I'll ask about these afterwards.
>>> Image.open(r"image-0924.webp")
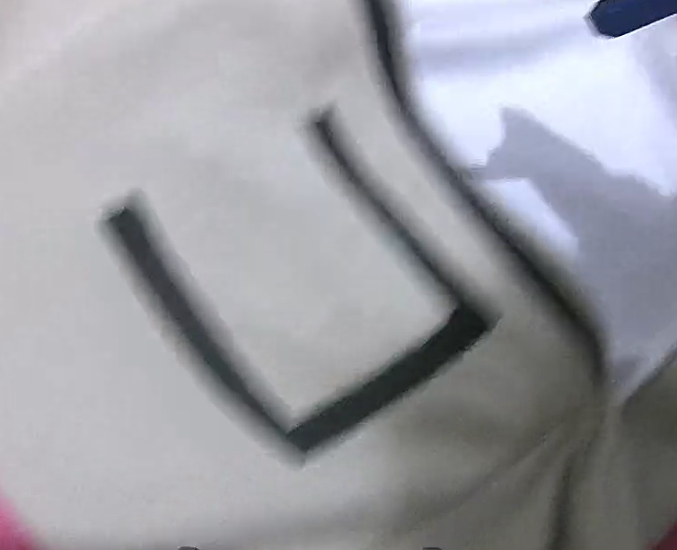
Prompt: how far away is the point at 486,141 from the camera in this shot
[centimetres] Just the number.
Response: 35.7

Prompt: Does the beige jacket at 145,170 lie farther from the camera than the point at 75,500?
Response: Yes

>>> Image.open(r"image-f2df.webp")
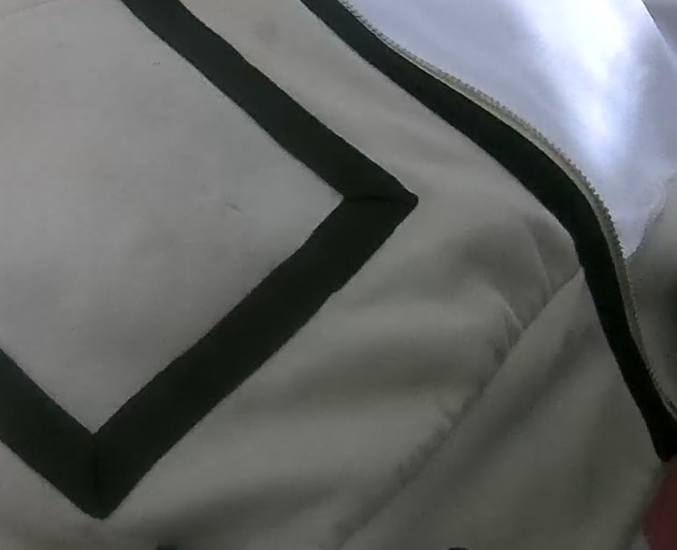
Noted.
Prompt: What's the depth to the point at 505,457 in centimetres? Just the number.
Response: 18.4

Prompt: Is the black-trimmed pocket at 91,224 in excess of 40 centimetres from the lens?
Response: No

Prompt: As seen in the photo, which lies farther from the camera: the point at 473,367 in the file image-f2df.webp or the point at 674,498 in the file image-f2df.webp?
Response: point at 674,498 in the file image-f2df.webp

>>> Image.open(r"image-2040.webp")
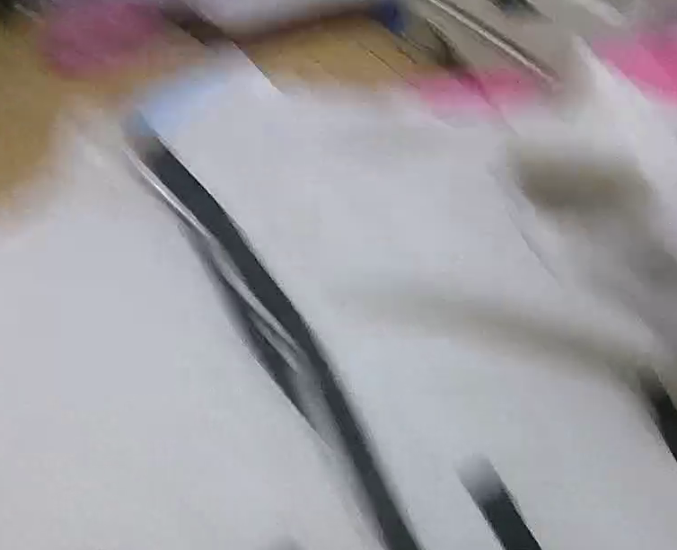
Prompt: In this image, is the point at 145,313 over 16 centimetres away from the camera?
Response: Yes

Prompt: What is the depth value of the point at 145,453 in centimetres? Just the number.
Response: 28.7

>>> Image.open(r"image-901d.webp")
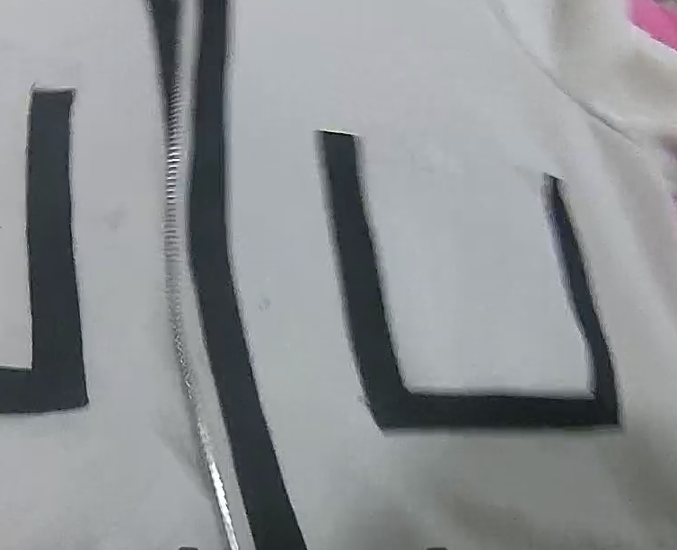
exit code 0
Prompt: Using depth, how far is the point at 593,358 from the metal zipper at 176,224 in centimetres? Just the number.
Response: 17.0

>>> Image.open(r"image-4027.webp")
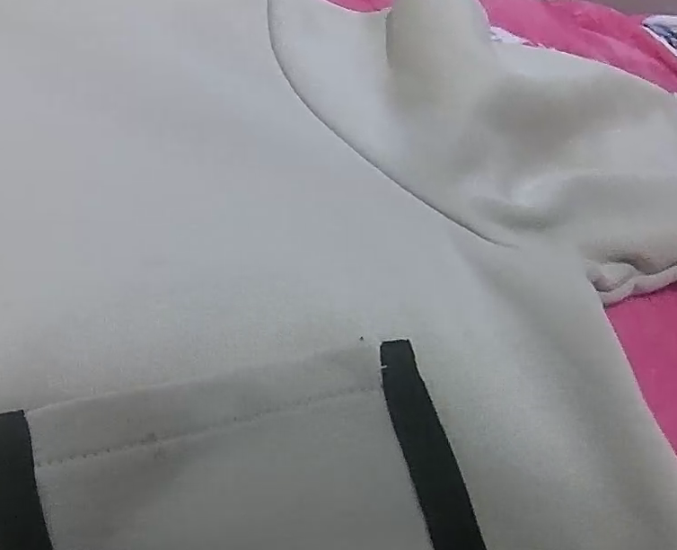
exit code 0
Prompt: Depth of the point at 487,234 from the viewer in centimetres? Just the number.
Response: 23.4

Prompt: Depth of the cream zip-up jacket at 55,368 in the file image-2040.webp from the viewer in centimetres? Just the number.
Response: 30.9

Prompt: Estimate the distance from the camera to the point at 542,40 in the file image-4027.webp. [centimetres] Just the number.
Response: 40.9

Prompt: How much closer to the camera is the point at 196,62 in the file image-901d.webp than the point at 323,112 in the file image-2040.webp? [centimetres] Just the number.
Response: 15.5

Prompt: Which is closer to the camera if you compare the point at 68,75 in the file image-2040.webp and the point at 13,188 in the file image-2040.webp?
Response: point at 13,188 in the file image-2040.webp

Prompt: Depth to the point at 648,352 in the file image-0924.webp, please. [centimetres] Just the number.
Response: 31.7

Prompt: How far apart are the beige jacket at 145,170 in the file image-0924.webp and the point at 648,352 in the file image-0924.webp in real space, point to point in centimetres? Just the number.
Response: 25.7

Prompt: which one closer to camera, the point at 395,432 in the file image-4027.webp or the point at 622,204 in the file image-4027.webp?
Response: point at 395,432 in the file image-4027.webp

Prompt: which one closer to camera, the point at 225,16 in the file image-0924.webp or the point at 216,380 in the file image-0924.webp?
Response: point at 216,380 in the file image-0924.webp

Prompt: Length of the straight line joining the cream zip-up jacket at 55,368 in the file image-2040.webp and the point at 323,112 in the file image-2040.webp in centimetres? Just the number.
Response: 22.1

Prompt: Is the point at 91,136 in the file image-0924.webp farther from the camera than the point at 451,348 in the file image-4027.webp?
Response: Yes

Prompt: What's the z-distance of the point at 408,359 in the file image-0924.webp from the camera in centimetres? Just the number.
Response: 27.2

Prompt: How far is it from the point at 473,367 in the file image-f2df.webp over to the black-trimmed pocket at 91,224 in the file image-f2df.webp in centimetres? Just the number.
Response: 10.9

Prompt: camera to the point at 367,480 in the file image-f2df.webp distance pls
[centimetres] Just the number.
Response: 16.2

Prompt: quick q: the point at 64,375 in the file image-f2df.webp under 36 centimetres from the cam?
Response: Yes

